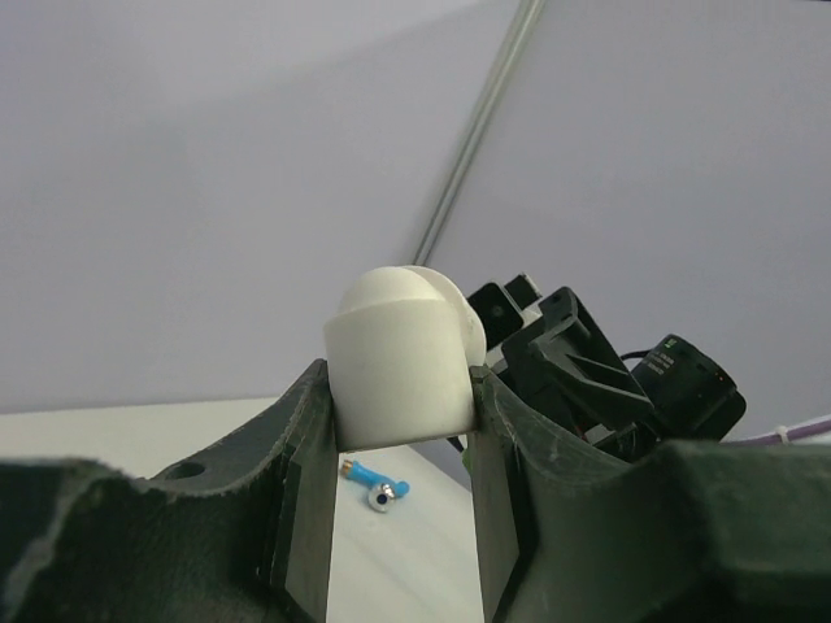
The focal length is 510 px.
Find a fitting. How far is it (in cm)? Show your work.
Position in the image: (399, 357)
Opposite edges: (393, 267), (418, 440)
Size in the image = sqrt((418 - 393)**2 + (440 - 267)**2) = 175 px
True size ~ 4.7 cm
Distance from the camera = focal length * true size / size in the image = 510 * 4.7 / 175 = 13.7 cm
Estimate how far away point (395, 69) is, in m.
0.797
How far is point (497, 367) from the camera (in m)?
0.324
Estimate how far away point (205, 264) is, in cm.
69.1
